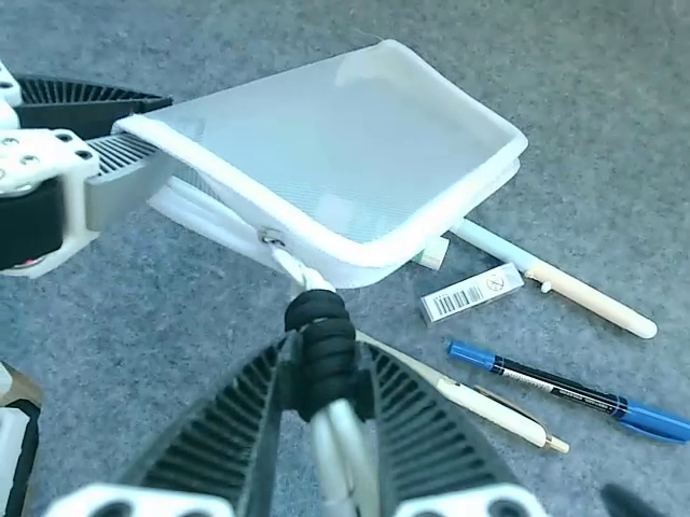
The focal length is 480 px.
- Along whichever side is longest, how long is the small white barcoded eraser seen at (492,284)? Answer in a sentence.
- It's 6.2 centimetres long.
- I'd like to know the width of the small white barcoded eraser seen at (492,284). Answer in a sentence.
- That'd be about 1.6 centimetres.
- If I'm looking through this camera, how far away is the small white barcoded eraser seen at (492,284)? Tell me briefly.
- Roughly 28.0 centimetres from the viewpoint.
